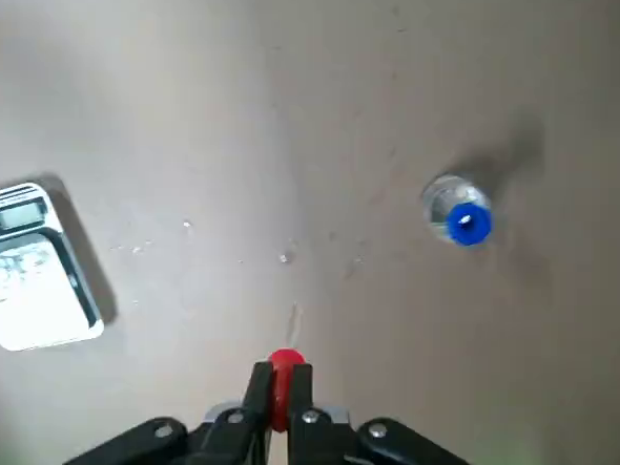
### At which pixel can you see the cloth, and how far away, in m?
I can't see the cloth here.

### what is distance of the red dropper to the camera
Round it.
The estimated depth of the red dropper from the camera is 0.15 meters.

